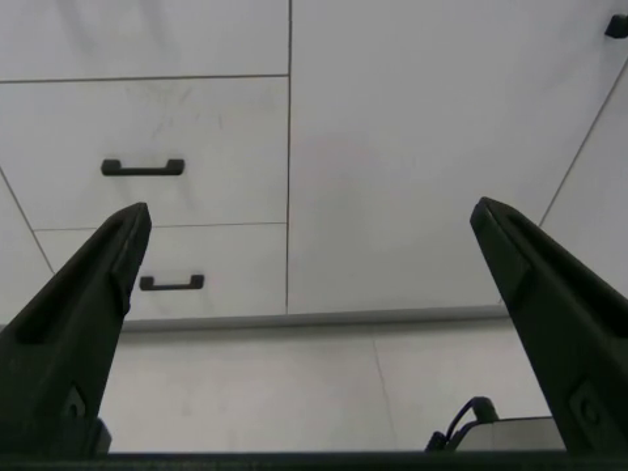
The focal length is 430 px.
- foreground pick, the spot at x=136, y=395 vs the spot at x=506, y=221: the spot at x=506, y=221
- camera-to-spot at x=569, y=225 distance: 69.1 centimetres
- the spot at x=482, y=291 vs the spot at x=548, y=348 nearer: the spot at x=548, y=348
- distance the spot at x=569, y=225 to the spot at x=548, y=348: 68.8 centimetres
- range the spot at x=156, y=29 to the spot at x=506, y=221: 43.8 centimetres
- camera distance the spot at x=363, y=418 minus the spot at x=156, y=29: 30.1 centimetres
- the spot at x=136, y=395 / the spot at x=363, y=418 distance: 39.5 centimetres
